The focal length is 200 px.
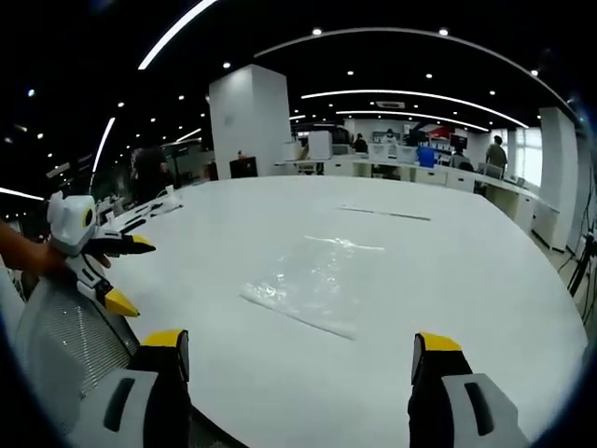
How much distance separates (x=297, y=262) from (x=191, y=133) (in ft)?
19.917

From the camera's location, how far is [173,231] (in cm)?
55.5

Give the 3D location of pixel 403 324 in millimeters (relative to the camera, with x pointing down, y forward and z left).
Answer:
(104, 198, -126)

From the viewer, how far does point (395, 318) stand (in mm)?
208

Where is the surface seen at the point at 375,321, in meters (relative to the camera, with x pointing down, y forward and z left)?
(0.100, 0.211, -0.092)

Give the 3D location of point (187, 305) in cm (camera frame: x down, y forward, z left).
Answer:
(10.2, 25.3, 17.1)

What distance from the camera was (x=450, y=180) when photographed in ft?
5.893

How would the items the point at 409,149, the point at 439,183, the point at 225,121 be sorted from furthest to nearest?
the point at 225,121 → the point at 409,149 → the point at 439,183

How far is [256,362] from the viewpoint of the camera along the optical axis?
0.174 meters

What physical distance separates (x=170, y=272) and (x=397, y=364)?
1.357ft

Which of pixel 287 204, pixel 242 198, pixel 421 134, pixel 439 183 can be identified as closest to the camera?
pixel 287 204

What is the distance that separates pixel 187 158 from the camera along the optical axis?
4821 mm

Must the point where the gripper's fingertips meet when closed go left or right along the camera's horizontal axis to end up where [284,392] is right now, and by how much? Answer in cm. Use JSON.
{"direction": "left", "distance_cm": 2.5}

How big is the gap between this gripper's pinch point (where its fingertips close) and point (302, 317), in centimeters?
11.2

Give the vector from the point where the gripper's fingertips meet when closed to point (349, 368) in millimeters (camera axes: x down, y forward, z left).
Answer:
(73, 32, -38)

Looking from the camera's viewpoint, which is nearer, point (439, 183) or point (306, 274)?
point (306, 274)

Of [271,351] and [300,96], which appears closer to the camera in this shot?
[271,351]

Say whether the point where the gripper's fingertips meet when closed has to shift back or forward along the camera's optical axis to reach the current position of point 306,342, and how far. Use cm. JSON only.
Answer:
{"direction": "forward", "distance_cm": 6.9}

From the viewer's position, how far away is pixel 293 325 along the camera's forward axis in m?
0.220

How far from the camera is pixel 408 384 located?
128 mm

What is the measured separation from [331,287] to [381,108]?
22.004 feet

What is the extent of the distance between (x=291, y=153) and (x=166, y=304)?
267.4 centimetres

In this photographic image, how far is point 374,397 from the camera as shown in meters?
0.126

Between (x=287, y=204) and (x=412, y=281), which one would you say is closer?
(x=412, y=281)

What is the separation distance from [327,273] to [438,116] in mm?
7309

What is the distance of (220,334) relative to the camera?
0.207 metres

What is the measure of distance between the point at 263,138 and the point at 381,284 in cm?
281.4
